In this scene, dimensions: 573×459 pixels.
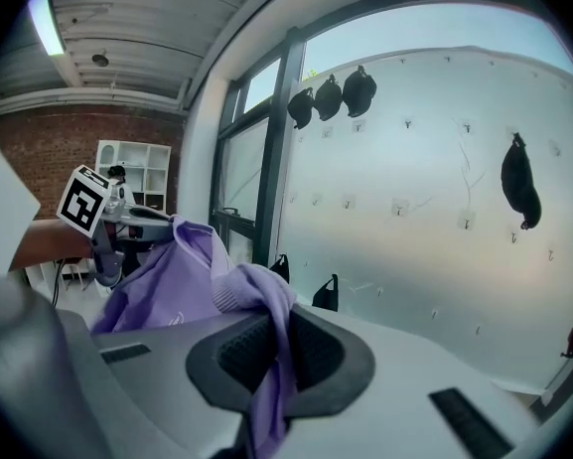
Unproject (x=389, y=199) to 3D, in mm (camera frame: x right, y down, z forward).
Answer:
(357, -106, 455)

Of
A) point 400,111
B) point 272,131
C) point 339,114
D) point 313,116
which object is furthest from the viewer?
point 272,131

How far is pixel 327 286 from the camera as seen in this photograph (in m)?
0.630

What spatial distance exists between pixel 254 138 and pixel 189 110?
6.238ft

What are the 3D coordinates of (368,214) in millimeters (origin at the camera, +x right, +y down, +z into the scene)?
(304, -58, 511)

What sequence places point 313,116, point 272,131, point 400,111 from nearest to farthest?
point 400,111 → point 313,116 → point 272,131

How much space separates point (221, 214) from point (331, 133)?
1081mm

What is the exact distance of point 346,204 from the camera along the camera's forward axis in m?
0.575

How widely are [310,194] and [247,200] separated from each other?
50.6 centimetres

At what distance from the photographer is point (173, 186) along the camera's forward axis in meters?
1.906

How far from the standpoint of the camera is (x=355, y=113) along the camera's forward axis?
497mm

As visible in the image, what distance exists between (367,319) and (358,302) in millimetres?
82

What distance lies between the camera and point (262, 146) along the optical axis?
2.937 feet

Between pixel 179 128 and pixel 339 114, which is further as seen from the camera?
pixel 179 128

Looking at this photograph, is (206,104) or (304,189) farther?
(206,104)

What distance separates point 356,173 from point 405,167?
0.183 m

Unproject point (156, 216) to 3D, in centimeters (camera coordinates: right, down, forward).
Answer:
(-23.9, -2.5, 22.5)

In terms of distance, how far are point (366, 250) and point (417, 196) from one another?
0.852ft

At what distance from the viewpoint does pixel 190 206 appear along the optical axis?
1355 mm

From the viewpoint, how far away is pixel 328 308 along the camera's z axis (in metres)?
0.599

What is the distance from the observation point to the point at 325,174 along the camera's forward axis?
2.085 ft

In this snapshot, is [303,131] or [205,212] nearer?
[303,131]

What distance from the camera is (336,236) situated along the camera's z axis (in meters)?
0.611
